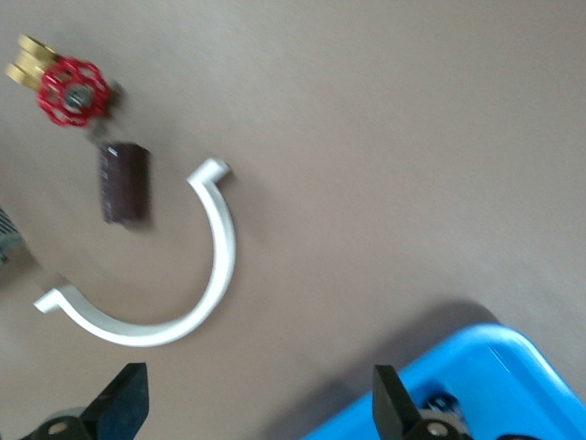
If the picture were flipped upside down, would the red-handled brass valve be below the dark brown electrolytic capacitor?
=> yes
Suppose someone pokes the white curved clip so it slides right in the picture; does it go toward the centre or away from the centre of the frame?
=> toward the centre
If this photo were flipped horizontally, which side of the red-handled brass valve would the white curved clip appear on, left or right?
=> left
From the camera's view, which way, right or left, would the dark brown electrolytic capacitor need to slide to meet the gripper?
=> right
